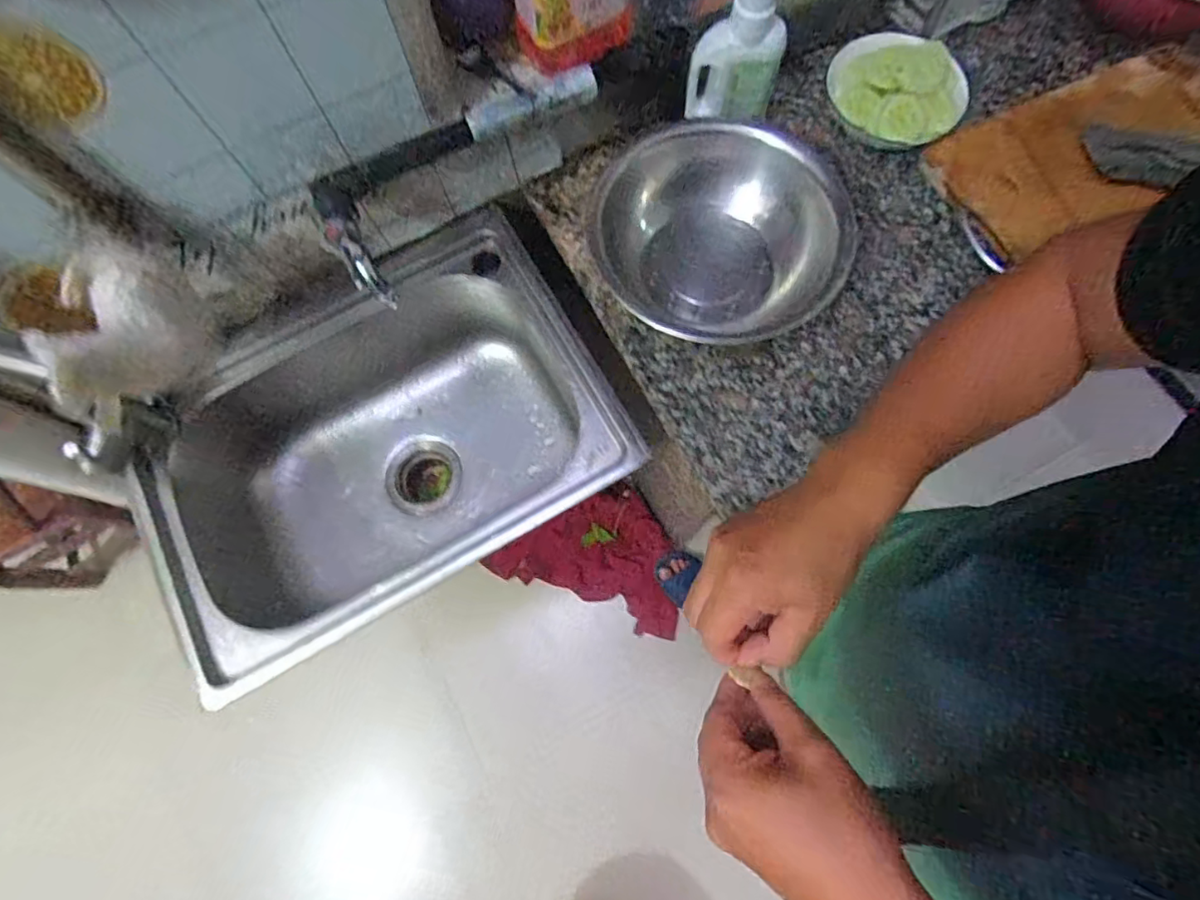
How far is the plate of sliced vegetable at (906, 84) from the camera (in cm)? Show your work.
Opposite edges: (826, 91), (969, 91)
Actual span ≈ 18.1 cm
Span in the image = 969 - 826 = 143 px
Focal length ≈ 570 px
Depth = focal length · actual span / span in the image = 570 · 18.1 / 143 = 72.1 cm
